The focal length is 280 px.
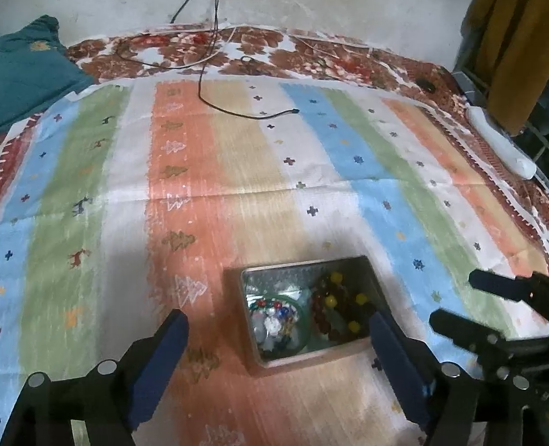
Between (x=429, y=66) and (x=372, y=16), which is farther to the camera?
(x=429, y=66)

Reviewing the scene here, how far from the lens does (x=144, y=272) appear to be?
288mm

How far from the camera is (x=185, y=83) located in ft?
1.931

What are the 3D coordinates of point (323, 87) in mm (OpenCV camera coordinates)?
(139, -395, 722)

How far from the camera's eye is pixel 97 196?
33.9 centimetres

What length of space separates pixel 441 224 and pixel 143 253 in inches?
19.64

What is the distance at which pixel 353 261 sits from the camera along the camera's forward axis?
0.289m

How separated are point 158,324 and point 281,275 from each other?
13.9 cm

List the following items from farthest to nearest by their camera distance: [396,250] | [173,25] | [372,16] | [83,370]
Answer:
1. [372,16]
2. [173,25]
3. [396,250]
4. [83,370]

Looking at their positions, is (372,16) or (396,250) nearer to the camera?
(396,250)

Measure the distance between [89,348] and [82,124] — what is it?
1.473 feet

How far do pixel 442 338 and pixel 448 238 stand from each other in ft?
0.696

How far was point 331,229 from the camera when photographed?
0.389m

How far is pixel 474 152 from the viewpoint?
2.460 ft

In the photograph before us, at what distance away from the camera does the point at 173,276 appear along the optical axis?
11.50 inches

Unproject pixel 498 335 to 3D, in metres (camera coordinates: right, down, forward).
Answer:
(0.127, 0.061, 0.108)

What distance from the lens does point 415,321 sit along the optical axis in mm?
310

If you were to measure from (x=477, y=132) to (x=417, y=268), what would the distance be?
928mm

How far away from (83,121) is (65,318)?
41.9cm

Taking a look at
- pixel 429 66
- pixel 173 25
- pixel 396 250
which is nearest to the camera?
pixel 396 250

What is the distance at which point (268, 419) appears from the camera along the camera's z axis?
0.215 m

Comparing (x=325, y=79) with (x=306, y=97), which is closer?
(x=306, y=97)

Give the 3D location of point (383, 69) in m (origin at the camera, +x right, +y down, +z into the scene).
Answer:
(0.418, -0.608, 0.893)
